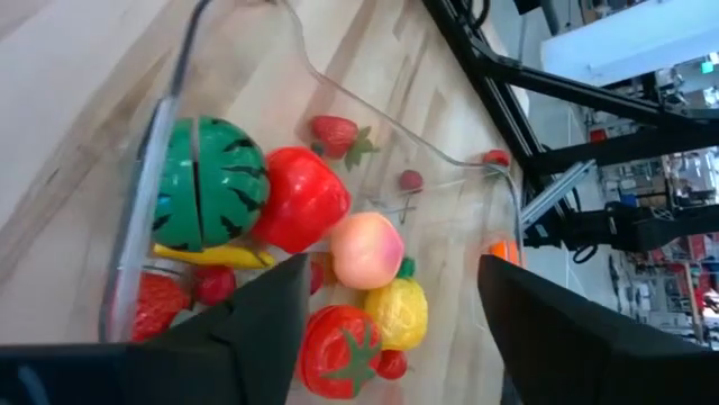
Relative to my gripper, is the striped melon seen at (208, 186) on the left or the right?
left
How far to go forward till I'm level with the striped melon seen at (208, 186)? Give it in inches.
1.7
